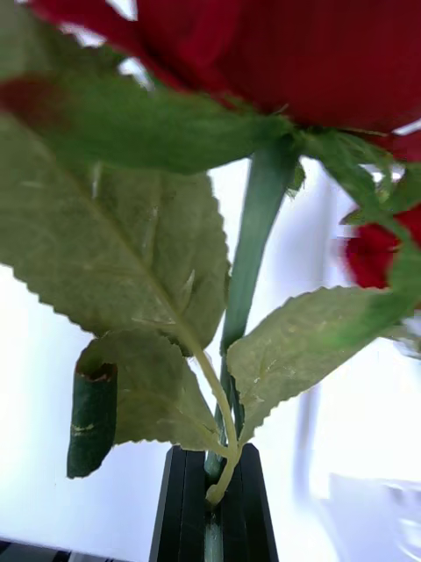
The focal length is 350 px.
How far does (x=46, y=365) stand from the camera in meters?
0.403

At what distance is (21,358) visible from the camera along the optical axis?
405 millimetres

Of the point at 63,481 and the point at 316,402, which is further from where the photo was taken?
the point at 63,481

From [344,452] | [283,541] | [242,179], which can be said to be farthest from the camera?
[283,541]

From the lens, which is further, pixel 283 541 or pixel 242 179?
pixel 283 541

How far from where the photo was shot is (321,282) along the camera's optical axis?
1.109 ft

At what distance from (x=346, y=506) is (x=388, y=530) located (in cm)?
8.2

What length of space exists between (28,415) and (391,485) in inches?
16.75

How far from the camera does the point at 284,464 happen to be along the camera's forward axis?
397 mm

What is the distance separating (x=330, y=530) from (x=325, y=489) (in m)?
0.061

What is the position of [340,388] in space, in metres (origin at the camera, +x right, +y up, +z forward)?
(0.138, -0.109, 0.352)

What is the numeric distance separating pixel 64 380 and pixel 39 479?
160 mm

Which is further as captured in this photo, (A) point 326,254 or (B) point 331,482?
(B) point 331,482

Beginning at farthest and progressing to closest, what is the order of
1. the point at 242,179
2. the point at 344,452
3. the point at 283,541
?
the point at 283,541 → the point at 344,452 → the point at 242,179

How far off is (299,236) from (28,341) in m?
0.323

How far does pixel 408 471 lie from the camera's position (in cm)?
36.7

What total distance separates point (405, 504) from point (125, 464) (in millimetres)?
312

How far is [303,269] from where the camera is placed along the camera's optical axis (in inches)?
13.27

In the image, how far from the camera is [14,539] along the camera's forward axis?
0.485m

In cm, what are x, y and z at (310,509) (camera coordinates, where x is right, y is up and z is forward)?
(12.5, -27.2, 40.8)

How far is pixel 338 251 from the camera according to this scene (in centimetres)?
32.9

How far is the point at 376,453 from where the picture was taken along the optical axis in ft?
1.200

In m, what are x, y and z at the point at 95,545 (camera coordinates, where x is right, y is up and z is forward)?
(-0.152, -0.362, 0.468)
